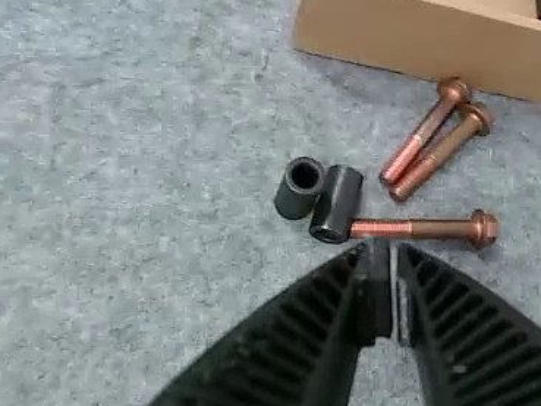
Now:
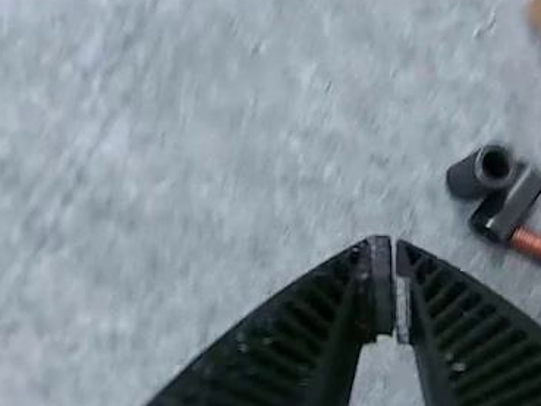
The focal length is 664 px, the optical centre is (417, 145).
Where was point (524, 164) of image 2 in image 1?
[338, 167]
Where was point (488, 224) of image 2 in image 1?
[325, 229]
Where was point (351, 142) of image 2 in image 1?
[174, 211]
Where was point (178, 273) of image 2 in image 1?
[50, 392]
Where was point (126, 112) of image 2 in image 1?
out of view
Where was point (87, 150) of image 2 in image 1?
out of view
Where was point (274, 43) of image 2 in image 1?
[68, 154]
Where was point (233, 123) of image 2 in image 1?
[54, 239]
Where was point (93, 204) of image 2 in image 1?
out of view
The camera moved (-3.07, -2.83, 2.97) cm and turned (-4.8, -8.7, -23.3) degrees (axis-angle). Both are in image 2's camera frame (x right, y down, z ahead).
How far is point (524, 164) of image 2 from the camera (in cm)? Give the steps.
Match in image 1: (338, 167)
Lens distortion: small
Without the rotation = (338, 167) rotated by (4.8, 8.7, 23.3) degrees = (445, 100)
Shift in x = 445 - 524 = -79 px
Pixels from centre = 445 - 417 = 28 px
Depth = (focal length × move right - pixels from centre × move ahead) / shift = (664 × (-3.07) - 28 × 2.97) / (-79) = (-2038.48 - 83.16) / (-79) = -2121.64 / (-79) = 26.9 cm
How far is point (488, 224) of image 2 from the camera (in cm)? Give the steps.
Match in image 1: (325, 229)
Lens distortion: small
Without the rotation = (325, 229) rotated by (4.8, 8.7, 23.3) degrees = (410, 151)
Shift in x = 410 - 488 = -78 px
Pixels from centre = 410 - 417 = -7 px
Depth = (focal length × move right - pixels from centre × move ahead) / shift = (664 × (-3.07) - (-7) × 2.97) / (-78) = (-2038.48 - (-20.79)) / (-78) = -2017.69 / (-78) = 25.9 cm
